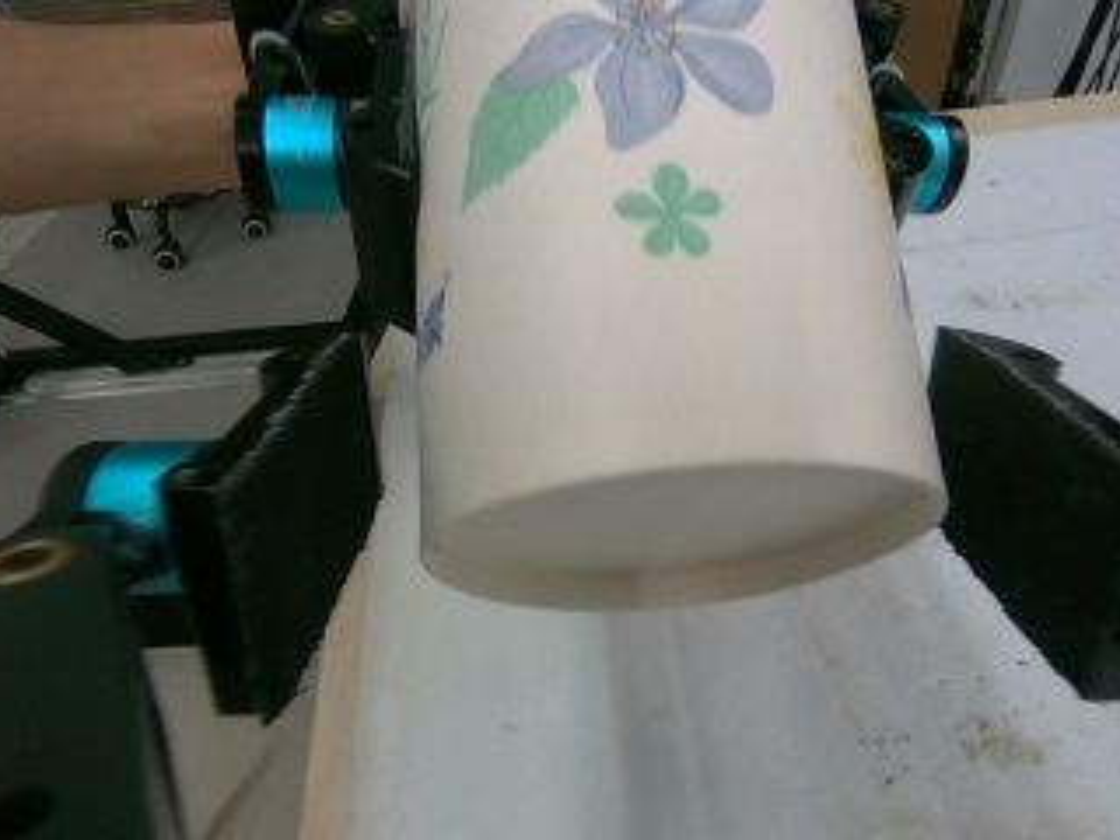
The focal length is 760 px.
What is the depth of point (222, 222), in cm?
191.6
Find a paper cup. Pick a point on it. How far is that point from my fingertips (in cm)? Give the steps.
Where the fingertips would meet: at (647, 463), depth ≈ 11.2 cm
Paper cup: at (684, 460), depth ≈ 6.2 cm
Forward = object depth - fingertip depth = 6.2 - 11.2 = -5.0 cm
Right of the fingertips ≈ -0.1 cm
Down from the fingertips ≈ -0.3 cm
Distance = √(forward² + right² + down²) = √((-5.0)² + (-0.1)² + (-0.3)²) = 5.0 cm
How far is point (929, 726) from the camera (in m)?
0.21
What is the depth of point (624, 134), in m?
0.07
